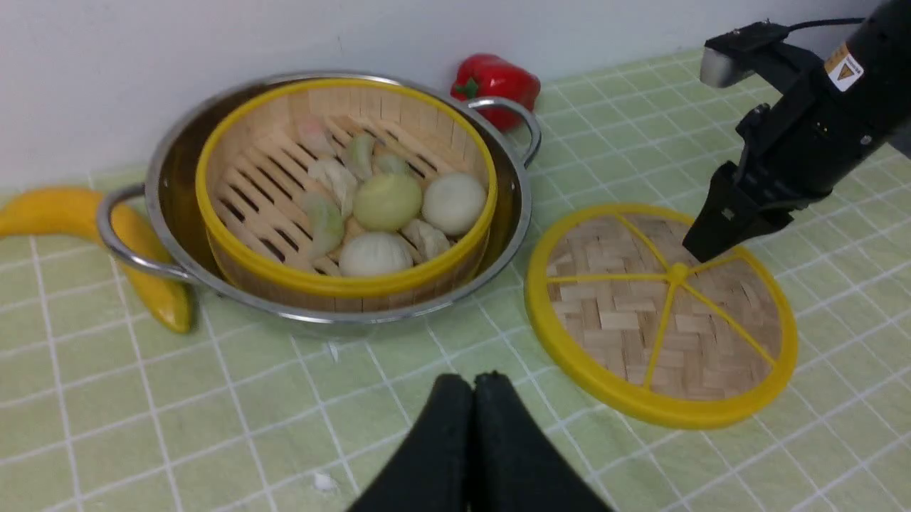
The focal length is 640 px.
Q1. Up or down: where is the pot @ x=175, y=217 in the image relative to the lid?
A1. up

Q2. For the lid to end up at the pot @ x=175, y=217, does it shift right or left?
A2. left

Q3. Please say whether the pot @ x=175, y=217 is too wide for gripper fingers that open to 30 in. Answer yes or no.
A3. No.

